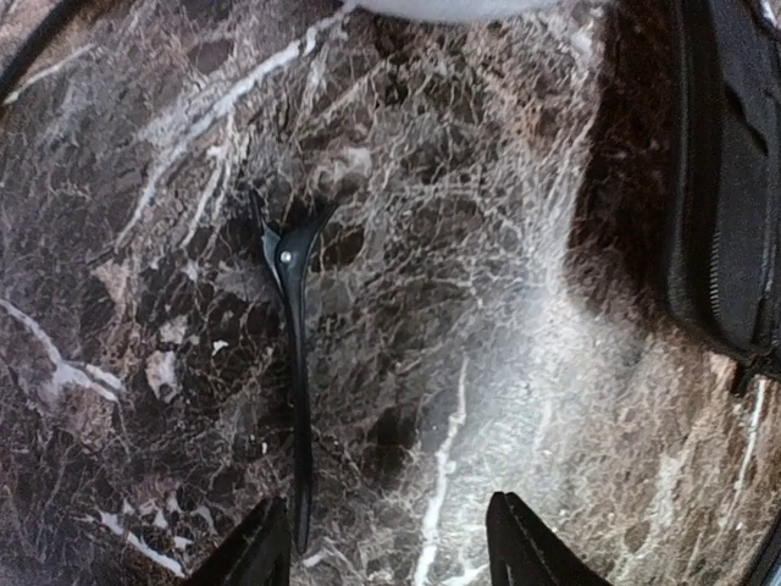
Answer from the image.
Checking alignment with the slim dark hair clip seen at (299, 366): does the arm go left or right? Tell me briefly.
The slim dark hair clip seen at (299, 366) is positioned to the gripper's left.

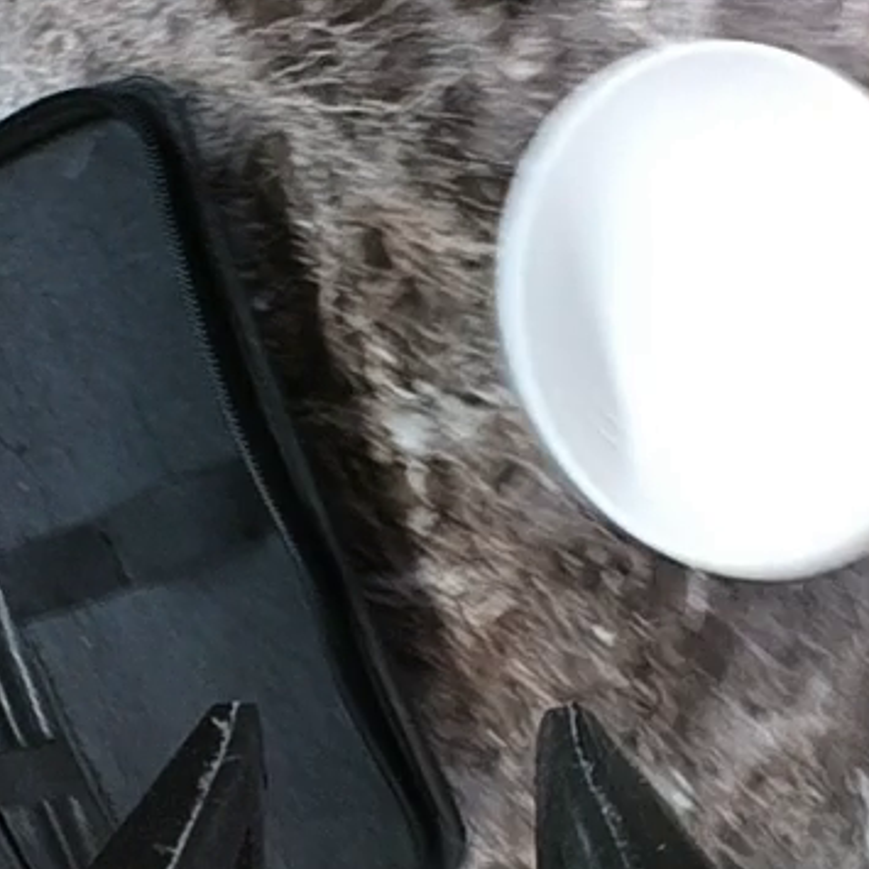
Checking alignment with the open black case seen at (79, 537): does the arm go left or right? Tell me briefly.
The open black case seen at (79, 537) is positioned to the gripper's left.

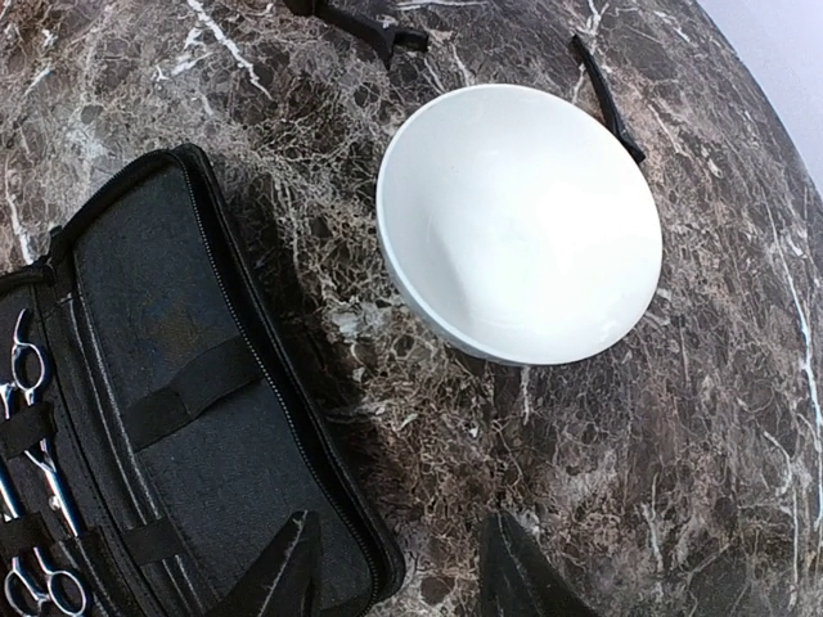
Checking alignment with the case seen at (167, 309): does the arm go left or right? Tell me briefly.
The case seen at (167, 309) is positioned to the gripper's left.

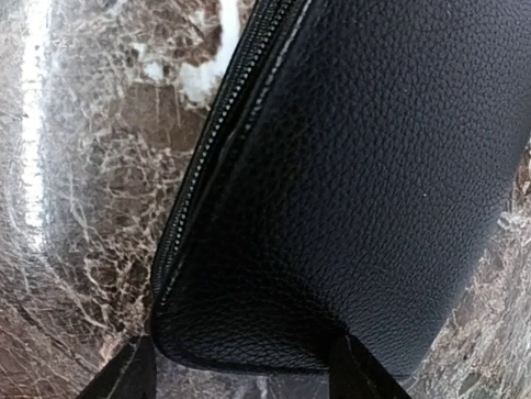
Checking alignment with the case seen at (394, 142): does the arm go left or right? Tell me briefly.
The case seen at (394, 142) is positioned to the gripper's right.

